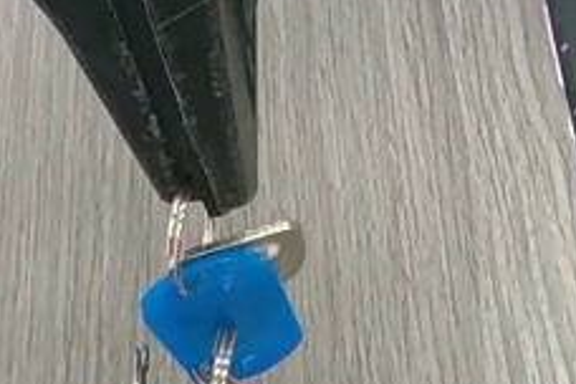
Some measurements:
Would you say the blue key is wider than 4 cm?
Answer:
No
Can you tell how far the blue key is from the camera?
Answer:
14.9 cm
